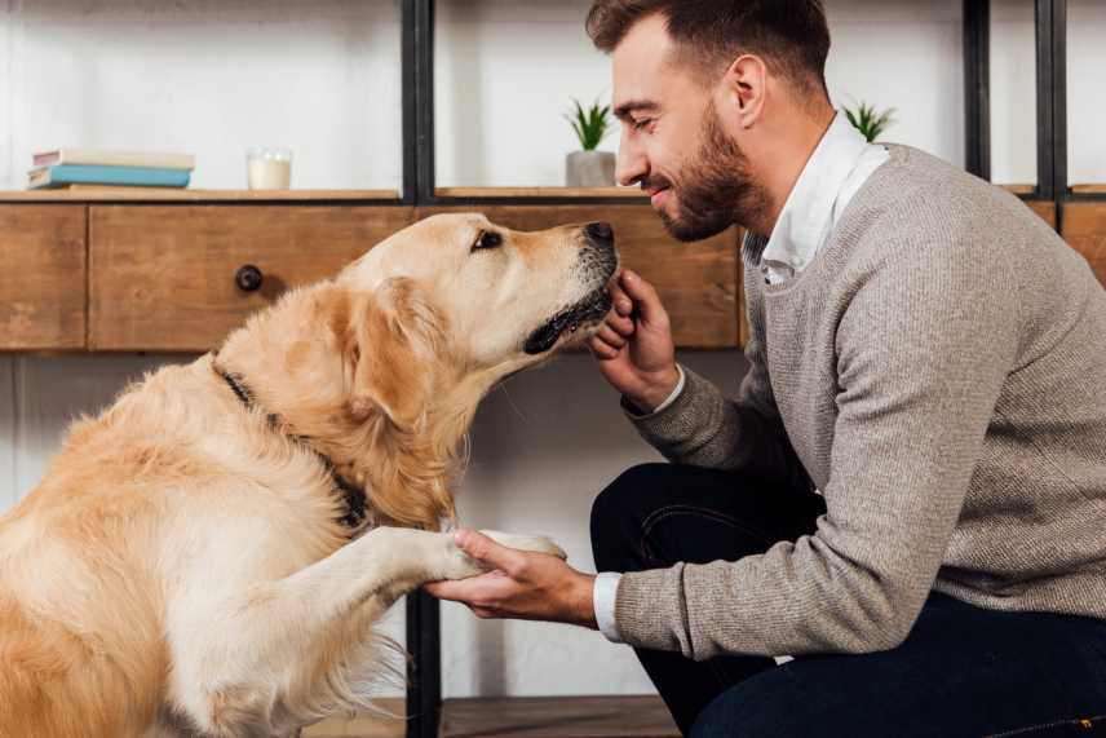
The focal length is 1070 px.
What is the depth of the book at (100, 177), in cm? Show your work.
Edge pixels: (29, 175), (190, 175)
Actual size ≈ 33.1 cm
Apparent size = 190 − 29 = 161 px
Depth = focal length × actual size / apparent size = 1070 × 33.1 / 161 = 220.0 cm
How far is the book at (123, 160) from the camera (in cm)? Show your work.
Edge pixels: (32, 158), (195, 159)
Actual size ≈ 33.8 cm
Apparent size = √((195 − 32)² + (159 − 158)²) = 163 px
Depth = focal length × actual size / apparent size = 1070 × 33.8 / 163 = 221.9 cm
